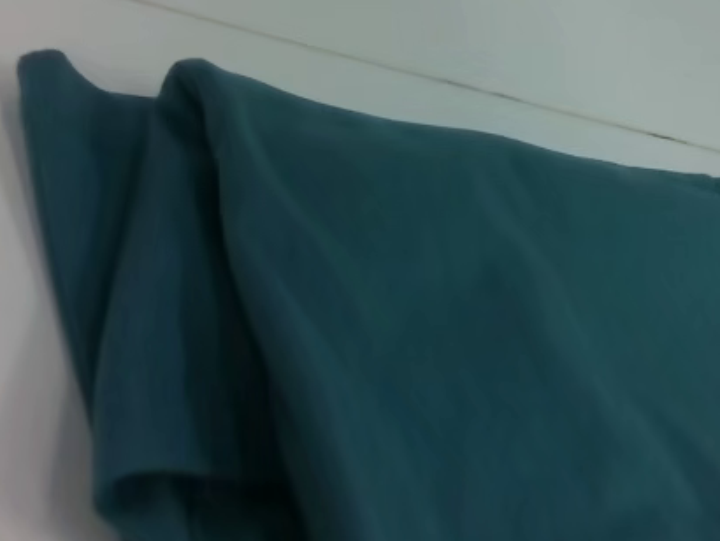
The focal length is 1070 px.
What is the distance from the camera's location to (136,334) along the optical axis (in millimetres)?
263

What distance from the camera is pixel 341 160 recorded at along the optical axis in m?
0.353

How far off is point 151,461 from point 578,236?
0.229m

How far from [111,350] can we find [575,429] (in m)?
0.139

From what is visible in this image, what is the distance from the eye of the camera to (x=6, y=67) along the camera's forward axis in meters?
0.305

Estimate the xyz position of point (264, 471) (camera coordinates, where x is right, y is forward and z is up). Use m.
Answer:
(-0.023, 0.257, -0.048)

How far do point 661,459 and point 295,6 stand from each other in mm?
215

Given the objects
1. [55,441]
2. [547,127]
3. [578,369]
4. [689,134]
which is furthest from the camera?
[689,134]

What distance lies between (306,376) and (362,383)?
0.023 metres

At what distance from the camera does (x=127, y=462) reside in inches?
9.47

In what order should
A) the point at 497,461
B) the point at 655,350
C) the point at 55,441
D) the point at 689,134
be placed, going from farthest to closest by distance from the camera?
1. the point at 689,134
2. the point at 655,350
3. the point at 497,461
4. the point at 55,441

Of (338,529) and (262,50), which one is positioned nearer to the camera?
(338,529)

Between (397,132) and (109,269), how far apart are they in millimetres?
142

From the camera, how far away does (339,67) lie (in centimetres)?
40.4

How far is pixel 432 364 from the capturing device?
11.97 inches

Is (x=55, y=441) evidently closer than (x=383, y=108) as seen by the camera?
Yes

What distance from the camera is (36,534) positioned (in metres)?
0.226

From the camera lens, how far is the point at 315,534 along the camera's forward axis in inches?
9.69

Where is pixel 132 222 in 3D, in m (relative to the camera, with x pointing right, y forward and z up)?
(-0.060, 0.285, 0.013)

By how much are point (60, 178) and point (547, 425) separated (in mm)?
152

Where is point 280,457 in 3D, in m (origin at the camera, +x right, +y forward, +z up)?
(-0.019, 0.261, -0.045)

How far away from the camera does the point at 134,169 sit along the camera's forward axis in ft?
0.976

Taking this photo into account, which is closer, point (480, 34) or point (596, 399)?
point (596, 399)
